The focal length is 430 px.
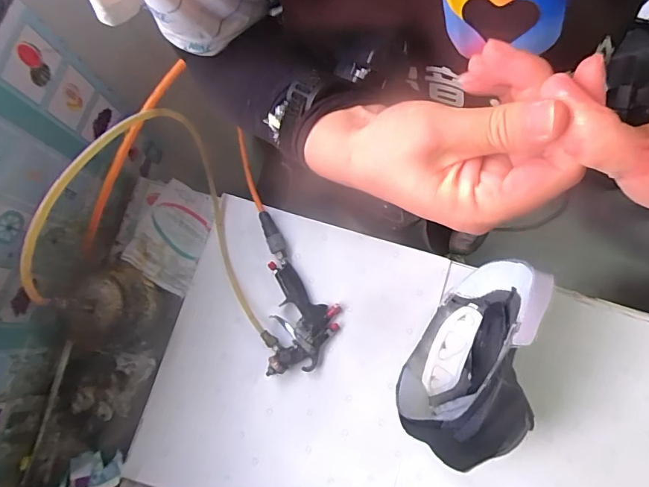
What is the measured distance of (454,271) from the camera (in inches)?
27.42

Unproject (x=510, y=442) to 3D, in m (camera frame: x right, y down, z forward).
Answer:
(0.243, 0.260, 0.558)

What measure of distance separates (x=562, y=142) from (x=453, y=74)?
15.7cm

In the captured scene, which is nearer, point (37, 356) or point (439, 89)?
point (439, 89)

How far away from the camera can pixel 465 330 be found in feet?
2.153

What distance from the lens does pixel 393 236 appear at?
71.9cm

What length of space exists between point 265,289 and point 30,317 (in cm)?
33.4

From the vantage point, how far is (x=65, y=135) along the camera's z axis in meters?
0.589

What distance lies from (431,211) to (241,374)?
581mm

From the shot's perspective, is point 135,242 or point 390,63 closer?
point 390,63

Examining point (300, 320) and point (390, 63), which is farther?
point (300, 320)

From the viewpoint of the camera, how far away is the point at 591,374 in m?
0.675

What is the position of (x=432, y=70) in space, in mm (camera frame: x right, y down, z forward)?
(83, -133, 323)

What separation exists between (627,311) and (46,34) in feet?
3.019

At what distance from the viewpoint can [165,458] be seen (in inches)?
27.29

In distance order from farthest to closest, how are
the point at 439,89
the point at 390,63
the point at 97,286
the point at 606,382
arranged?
the point at 606,382
the point at 97,286
the point at 439,89
the point at 390,63

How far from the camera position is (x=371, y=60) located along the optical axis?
28.7 centimetres

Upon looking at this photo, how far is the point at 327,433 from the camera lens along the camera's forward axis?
2.264ft

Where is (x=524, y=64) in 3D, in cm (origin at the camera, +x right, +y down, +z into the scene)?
(8.9, -8.0, 18.5)

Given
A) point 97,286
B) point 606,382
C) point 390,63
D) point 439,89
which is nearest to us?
point 390,63

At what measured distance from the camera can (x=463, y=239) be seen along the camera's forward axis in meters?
0.660

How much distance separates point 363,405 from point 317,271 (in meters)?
0.226

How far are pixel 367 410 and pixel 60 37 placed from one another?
2.192 ft
